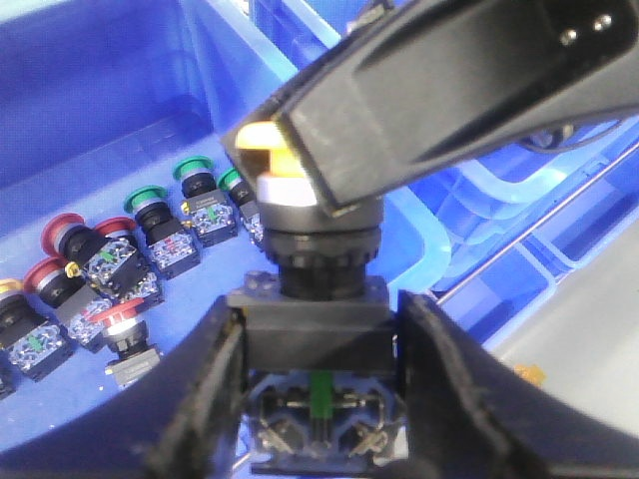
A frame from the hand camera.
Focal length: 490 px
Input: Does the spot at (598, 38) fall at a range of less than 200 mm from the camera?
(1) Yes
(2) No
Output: (1)
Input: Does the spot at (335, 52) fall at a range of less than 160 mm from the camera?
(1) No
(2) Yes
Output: (2)
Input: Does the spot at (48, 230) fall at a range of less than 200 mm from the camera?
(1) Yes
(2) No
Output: (2)
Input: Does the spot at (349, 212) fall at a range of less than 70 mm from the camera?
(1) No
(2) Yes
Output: (1)
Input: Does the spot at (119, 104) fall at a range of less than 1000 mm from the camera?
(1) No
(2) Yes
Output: (2)
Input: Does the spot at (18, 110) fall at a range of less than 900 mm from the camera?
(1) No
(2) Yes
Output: (2)
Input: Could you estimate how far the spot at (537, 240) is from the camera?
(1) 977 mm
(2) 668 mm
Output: (1)
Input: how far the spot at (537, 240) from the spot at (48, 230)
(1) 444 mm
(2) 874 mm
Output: (2)
